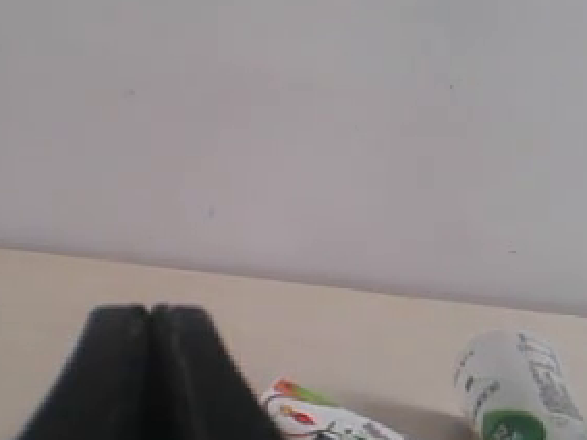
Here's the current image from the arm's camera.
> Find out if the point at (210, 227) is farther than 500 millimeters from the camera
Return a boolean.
true
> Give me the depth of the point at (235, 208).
740 millimeters
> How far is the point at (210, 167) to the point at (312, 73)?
97 millimeters
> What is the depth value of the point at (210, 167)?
720 millimeters
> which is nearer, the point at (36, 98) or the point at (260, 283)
the point at (36, 98)
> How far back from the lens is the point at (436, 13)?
714 millimeters
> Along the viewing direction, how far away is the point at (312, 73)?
709 millimeters
